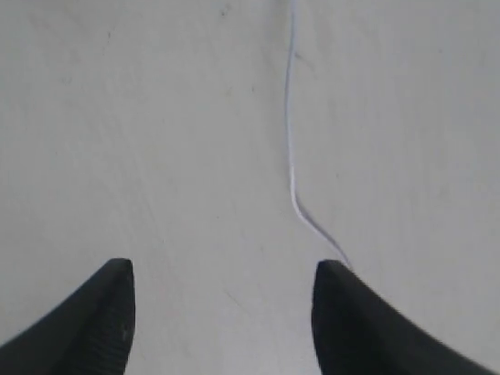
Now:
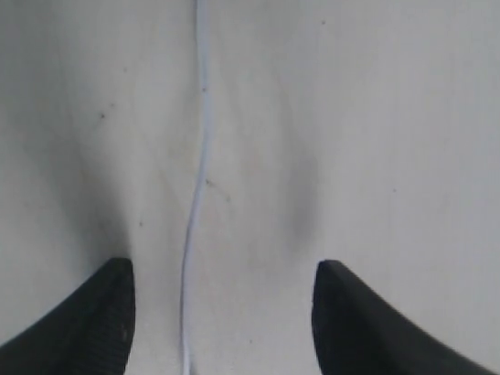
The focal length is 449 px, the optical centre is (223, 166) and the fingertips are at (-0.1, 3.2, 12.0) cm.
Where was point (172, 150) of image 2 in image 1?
[269, 34]
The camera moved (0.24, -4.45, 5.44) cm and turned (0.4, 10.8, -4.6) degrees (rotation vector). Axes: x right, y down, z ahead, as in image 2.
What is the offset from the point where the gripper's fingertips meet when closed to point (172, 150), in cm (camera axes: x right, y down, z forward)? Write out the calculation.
Same point in image 1: (269, 34)
Lens distortion: small
Corrected for the turn = (269, 34) rotated by (-0.4, -10.8, 4.6) degrees = (194, 39)
Shift in y = 39 - 150 = -111 px
Pixels from centre = 39 - 166 = -127 px
Depth = (focal length * move down - pixels from centre * move ahead) / shift = (449 * (-4.45) - (-127) * 5.44) / (-111) = (-1998.05 - (-690.88)) / (-111) = -1307.17 / (-111) = 11.8 cm
Right of the camera = (x - centre x) * depth / focal length = (172 - 223) * 11.8 / 449 = -1.3 cm
Down from the camera = (y - centre y) * depth / focal length = (150 - 166) * 11.8 / 449 = -0.4 cm
Offset = (right, down, depth) - fingertips = (-1.3, -0.4, 11.8) - (-0.1, 3.2, 12.0) = (-1.2, -3.6, -0.2) cm
Would the fingertips close on that exact spot? no
